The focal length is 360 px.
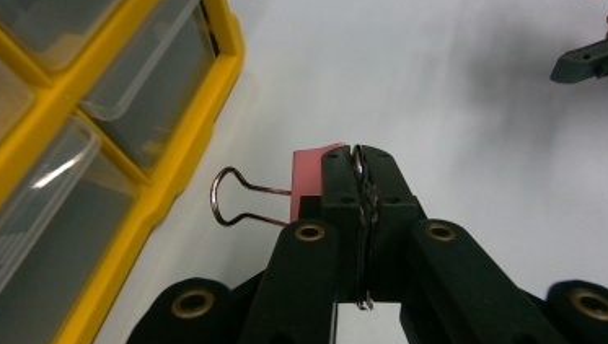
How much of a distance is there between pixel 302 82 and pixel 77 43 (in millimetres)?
176

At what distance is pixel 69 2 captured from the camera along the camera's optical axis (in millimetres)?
146

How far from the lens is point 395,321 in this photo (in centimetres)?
21.3

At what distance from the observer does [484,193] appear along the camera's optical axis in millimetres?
249

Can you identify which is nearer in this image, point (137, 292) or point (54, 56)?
point (54, 56)

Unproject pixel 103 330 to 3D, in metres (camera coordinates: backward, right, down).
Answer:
(-0.218, -0.119, 0.094)

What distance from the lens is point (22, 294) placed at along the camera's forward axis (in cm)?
16.6

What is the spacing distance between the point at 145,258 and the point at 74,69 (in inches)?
5.10

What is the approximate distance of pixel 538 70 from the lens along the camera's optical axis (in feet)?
0.974

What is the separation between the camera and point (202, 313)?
2.23 inches

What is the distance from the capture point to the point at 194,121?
255mm

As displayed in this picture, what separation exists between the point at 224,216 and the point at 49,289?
101 millimetres

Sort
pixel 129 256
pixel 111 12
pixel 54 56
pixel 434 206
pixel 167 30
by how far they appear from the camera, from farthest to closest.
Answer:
pixel 434 206, pixel 129 256, pixel 167 30, pixel 111 12, pixel 54 56

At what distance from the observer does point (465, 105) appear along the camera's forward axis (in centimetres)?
28.4

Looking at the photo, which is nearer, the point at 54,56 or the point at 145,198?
the point at 54,56

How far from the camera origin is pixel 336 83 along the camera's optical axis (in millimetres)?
298

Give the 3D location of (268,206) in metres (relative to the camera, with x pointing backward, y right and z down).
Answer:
(-0.251, -0.025, 0.024)

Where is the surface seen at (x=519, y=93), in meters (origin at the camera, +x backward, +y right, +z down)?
(-0.286, 0.181, -0.066)

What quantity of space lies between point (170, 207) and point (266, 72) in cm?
13.7

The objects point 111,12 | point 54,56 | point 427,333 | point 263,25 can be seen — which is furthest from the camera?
point 263,25

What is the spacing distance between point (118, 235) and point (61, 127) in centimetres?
8.6

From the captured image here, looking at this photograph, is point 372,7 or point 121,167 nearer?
point 121,167

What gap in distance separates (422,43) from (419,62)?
2.5 cm
